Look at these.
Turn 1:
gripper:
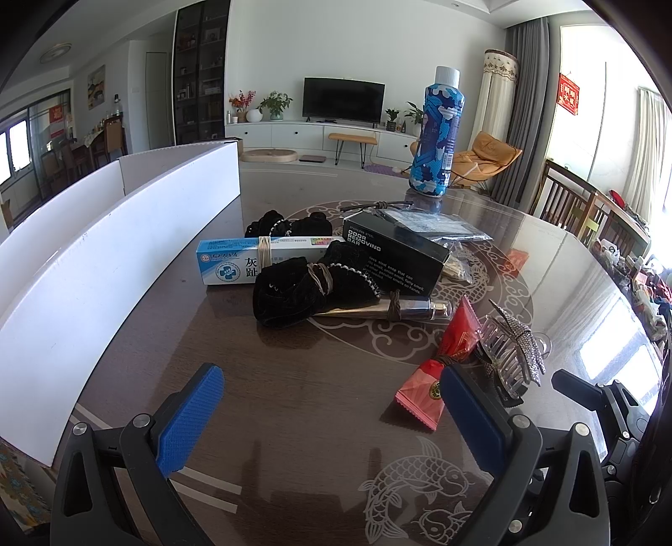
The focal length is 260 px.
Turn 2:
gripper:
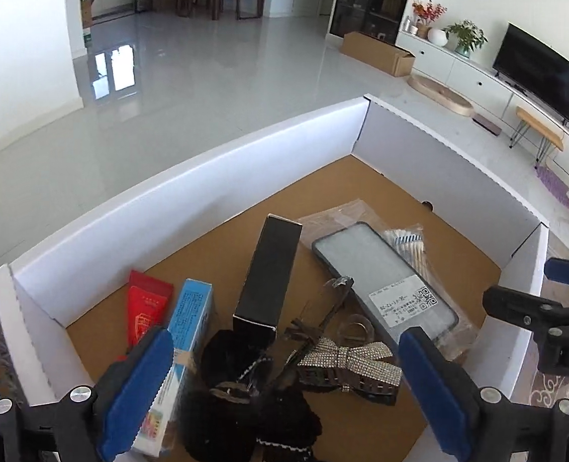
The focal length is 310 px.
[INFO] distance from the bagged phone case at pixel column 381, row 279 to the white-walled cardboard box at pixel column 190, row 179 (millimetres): 209
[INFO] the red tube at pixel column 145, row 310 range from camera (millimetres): 236
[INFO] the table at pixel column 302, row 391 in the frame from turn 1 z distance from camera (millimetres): 176
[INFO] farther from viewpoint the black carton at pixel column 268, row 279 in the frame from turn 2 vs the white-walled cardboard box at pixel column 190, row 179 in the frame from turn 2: white-walled cardboard box
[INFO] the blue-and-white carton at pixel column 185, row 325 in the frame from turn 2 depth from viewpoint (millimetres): 207
